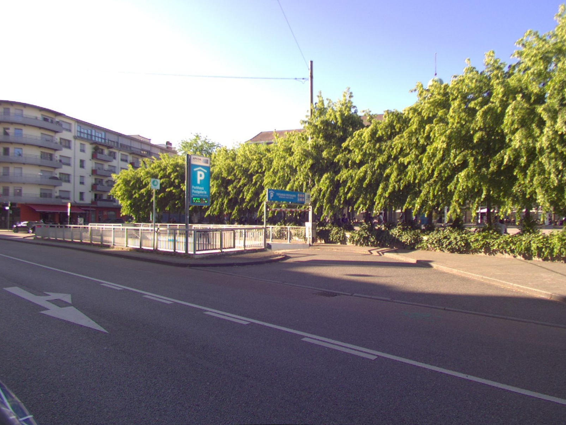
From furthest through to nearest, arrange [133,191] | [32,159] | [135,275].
[32,159] → [133,191] → [135,275]

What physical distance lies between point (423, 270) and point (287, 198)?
8.24m

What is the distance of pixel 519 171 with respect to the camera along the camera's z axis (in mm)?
12137

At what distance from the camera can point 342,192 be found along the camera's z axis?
1821 cm

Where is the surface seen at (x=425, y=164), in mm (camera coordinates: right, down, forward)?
(6028, -1993, 15061)

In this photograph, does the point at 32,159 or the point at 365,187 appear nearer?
the point at 365,187

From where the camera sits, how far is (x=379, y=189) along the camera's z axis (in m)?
16.4

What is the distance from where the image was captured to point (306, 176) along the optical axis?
20.1 m

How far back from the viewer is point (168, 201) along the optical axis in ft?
110

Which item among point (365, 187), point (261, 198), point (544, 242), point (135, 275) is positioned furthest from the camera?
point (261, 198)

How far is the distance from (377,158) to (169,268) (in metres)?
10.7

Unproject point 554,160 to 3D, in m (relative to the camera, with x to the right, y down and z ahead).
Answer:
(8.18, -1.52, 10.75)

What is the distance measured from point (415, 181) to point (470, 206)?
2507mm

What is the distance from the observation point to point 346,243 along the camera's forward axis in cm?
1984

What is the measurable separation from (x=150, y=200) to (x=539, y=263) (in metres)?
30.9

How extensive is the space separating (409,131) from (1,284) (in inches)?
579

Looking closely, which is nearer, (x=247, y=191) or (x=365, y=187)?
(x=365, y=187)

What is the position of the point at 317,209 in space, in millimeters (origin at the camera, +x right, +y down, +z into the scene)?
(2011, -188, 20478)

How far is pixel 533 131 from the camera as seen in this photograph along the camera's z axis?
11.1 metres

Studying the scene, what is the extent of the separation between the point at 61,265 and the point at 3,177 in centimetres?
4962

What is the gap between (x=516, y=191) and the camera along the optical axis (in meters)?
12.1

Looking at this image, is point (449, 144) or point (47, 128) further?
point (47, 128)

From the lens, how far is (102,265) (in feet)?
40.9
